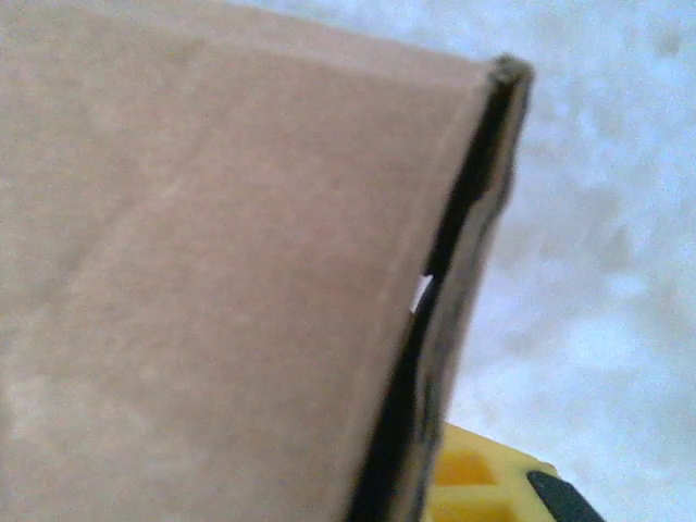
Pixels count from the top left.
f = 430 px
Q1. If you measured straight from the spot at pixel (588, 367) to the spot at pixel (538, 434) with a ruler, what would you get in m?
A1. 0.035m.

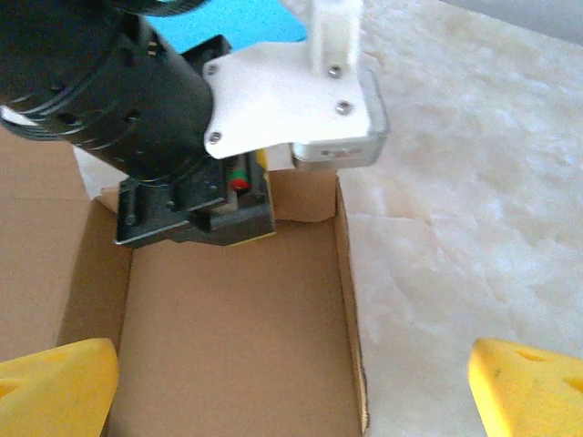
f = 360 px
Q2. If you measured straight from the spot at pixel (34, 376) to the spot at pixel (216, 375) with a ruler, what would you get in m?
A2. 0.163m.

